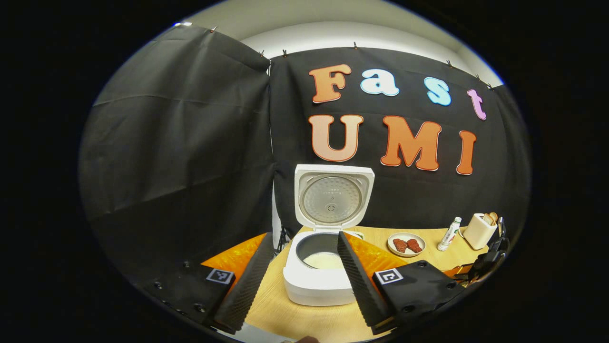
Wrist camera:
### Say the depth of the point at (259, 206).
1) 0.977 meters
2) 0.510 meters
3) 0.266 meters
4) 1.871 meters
1

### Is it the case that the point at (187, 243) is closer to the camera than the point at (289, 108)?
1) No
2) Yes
2

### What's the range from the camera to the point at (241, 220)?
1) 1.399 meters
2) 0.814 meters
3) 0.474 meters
2

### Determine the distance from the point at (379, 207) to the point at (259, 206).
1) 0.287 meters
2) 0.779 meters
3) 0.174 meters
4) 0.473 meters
2

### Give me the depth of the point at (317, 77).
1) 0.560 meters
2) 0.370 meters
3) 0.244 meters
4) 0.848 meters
4

